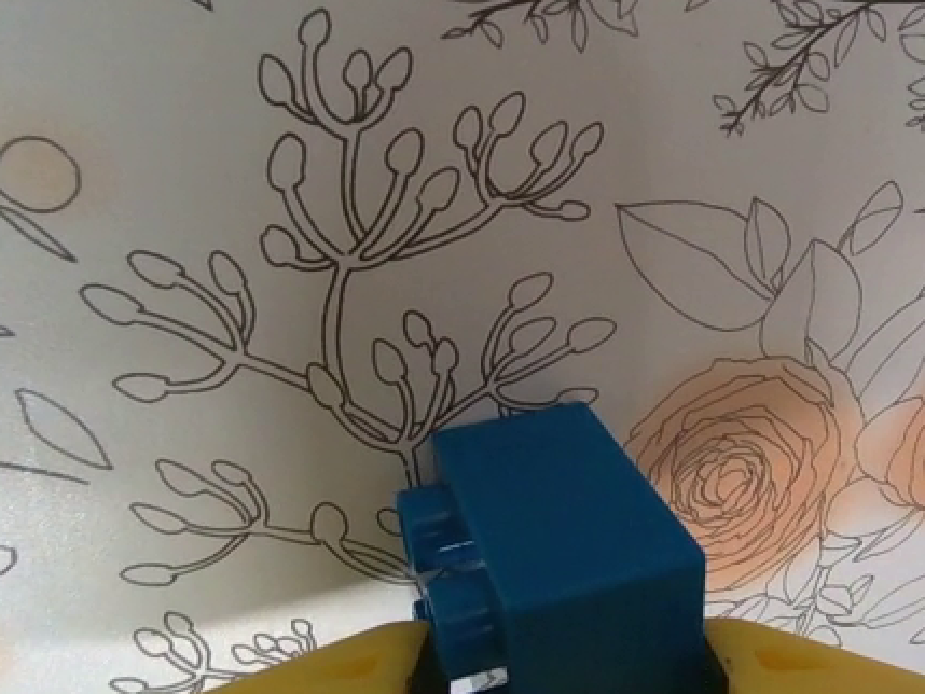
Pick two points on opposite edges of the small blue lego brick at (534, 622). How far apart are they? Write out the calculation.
Actual span ≈ 2.5 cm
Edges: (436, 646), (702, 584)
Span in the image = √((702 − 436)² + (646 − 584)²) = 273 px
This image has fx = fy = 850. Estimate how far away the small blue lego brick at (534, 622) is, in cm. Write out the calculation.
Distance from the camera = focal length × actual span / span in the image = 850 × 2.5 / 273 = 7.8 cm
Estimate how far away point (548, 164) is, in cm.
9.0
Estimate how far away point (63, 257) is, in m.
0.077
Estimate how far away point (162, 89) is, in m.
0.075
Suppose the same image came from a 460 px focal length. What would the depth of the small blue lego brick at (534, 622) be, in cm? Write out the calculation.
Distance from the camera = focal length × actual span / span in the image = 460 × 2.5 / 273 = 4.2 cm
